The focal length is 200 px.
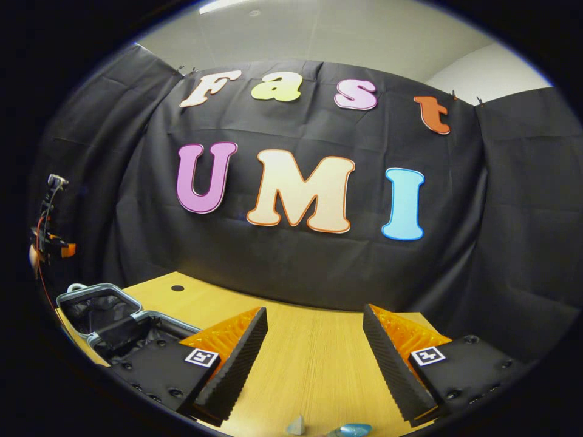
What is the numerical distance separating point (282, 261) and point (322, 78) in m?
1.001

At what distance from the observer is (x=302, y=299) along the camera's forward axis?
0.710 metres

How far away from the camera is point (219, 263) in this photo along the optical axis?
733mm

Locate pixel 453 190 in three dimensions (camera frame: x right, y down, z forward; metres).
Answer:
(0.712, -0.153, 0.638)

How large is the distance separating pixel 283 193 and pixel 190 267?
0.555m

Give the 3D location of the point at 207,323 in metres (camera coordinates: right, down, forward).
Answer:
(-0.275, 0.362, 0.488)

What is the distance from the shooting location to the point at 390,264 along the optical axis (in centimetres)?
66.2

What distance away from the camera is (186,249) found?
747mm

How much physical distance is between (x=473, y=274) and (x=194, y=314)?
1.245 meters

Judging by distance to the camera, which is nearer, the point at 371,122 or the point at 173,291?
the point at 173,291

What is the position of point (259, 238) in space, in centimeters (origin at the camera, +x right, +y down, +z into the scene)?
(-12.1, 8.4, 71.4)

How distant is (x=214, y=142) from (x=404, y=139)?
0.830m

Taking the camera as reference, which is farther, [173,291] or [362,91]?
[362,91]

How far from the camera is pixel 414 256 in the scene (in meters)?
0.650

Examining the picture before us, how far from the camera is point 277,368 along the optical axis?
34.7 cm

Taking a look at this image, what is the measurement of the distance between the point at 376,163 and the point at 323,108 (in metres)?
0.366

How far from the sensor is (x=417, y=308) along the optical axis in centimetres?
67.5

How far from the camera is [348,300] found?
2.250 ft

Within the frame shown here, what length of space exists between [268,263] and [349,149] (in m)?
0.603

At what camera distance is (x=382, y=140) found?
0.706 meters
